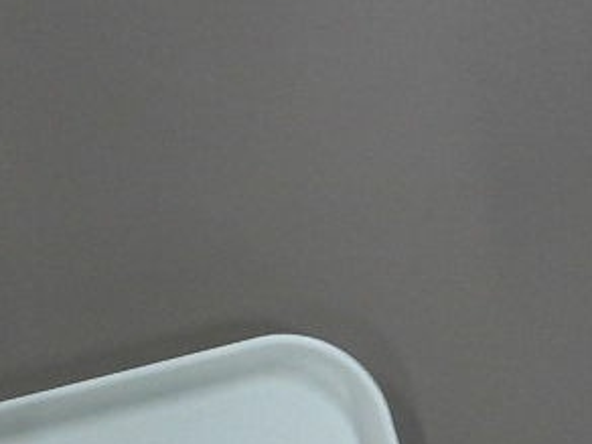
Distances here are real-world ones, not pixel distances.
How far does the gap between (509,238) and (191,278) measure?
0.111 meters

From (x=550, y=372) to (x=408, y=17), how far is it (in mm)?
134

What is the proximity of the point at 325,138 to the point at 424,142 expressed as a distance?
0.035 metres

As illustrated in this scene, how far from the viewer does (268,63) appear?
1.072 feet

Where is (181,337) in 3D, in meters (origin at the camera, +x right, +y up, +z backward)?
(-0.037, -0.037, -0.305)

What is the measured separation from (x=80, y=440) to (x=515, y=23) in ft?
0.684

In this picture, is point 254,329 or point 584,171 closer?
point 254,329

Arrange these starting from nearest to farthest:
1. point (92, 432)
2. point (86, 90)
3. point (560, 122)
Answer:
1. point (92, 432)
2. point (86, 90)
3. point (560, 122)

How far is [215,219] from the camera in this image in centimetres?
31.4

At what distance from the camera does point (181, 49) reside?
323 millimetres

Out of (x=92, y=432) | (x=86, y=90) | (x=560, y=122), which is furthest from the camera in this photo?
(x=560, y=122)

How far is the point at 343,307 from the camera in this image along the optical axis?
31.5cm

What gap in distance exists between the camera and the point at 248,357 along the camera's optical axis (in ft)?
0.993

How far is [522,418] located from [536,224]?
6.8 cm

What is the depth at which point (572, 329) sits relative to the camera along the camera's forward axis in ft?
1.065

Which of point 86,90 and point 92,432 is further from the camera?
point 86,90

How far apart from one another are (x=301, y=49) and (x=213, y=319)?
0.320ft

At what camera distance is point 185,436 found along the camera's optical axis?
0.979ft

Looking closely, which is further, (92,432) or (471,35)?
(471,35)

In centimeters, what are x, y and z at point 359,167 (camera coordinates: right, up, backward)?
(2.2, 1.9, -32.5)

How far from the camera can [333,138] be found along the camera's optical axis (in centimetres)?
32.5

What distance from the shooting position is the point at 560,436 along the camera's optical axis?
0.317 m

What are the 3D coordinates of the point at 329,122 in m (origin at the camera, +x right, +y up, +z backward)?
(0.012, 0.034, -0.326)
